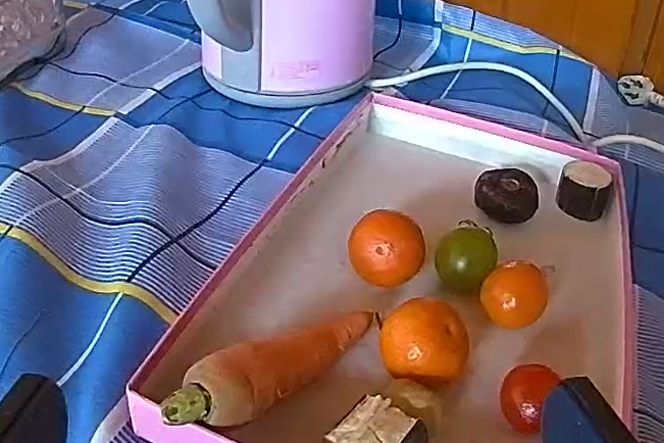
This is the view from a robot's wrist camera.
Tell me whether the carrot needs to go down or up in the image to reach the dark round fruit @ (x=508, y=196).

up

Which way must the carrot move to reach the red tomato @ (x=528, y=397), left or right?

right

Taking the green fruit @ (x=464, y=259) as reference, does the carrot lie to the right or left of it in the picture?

left

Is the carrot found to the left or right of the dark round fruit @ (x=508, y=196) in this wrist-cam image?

left

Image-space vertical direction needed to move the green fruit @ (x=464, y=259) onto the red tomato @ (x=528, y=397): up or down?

down

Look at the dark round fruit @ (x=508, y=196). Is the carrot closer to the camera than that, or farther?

closer

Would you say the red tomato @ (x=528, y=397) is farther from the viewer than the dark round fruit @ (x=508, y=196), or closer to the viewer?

closer

